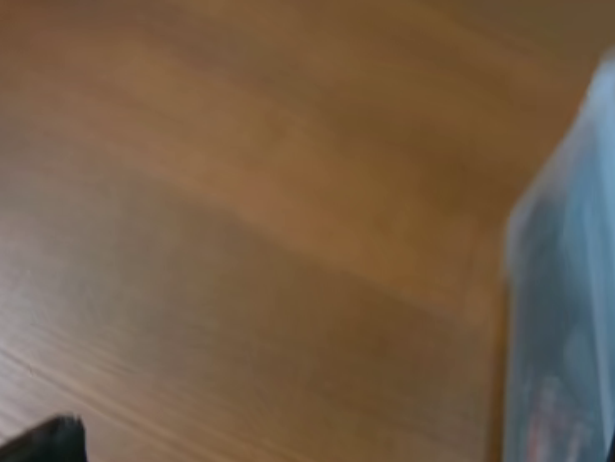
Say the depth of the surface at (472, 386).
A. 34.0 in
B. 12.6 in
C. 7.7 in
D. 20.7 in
B.

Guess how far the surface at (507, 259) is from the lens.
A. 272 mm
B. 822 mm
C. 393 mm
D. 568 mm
C.

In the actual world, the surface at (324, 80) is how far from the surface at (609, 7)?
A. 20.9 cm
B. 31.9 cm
B.

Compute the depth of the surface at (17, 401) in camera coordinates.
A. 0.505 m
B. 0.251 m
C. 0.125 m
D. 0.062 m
B.

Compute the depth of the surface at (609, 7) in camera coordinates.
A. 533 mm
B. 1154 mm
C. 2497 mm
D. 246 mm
A.

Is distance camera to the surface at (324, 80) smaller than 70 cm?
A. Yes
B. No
A.

